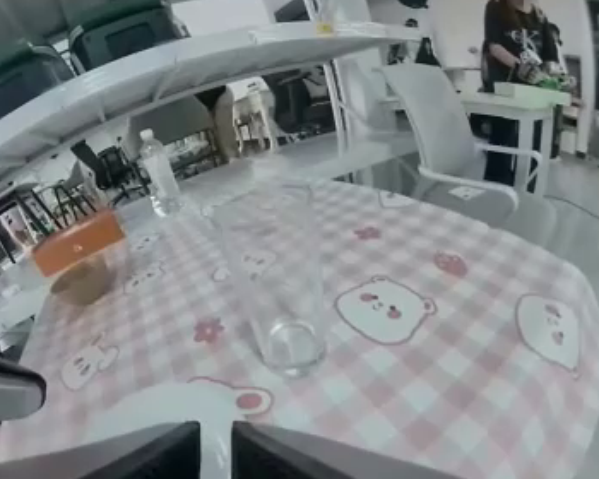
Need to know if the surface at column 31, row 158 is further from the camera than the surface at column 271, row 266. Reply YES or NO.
YES
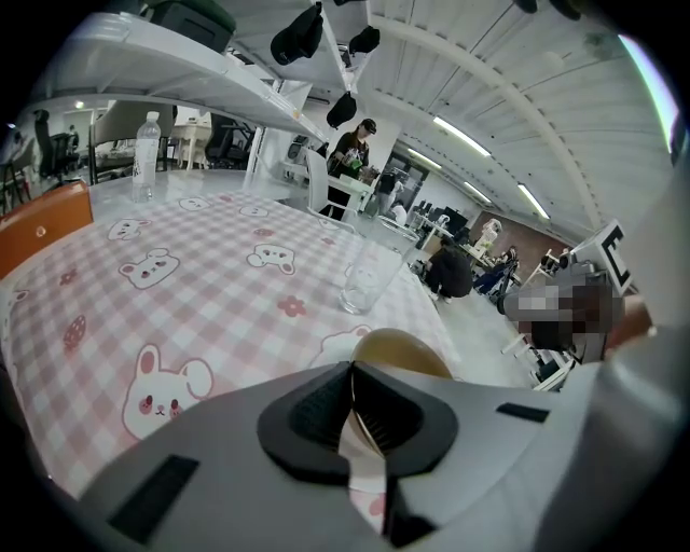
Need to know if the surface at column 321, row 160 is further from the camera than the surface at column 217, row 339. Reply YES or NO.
YES
